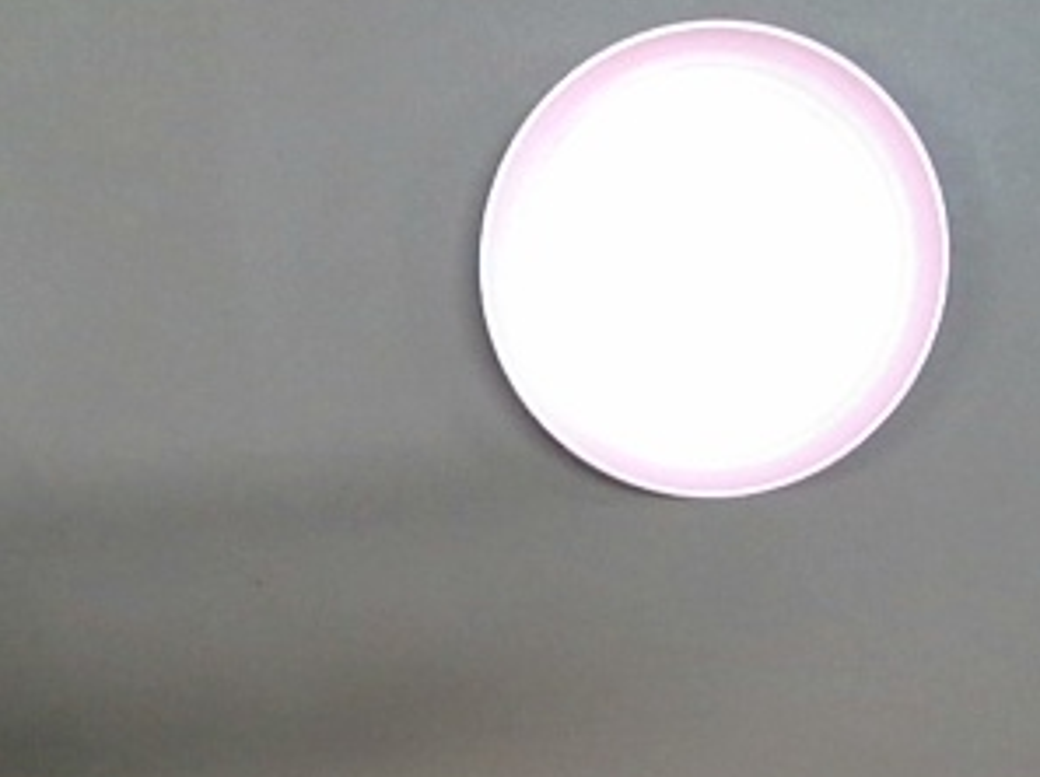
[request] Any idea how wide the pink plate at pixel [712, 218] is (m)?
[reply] 0.196 meters
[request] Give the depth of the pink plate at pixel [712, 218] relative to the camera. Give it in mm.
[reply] 578 millimeters
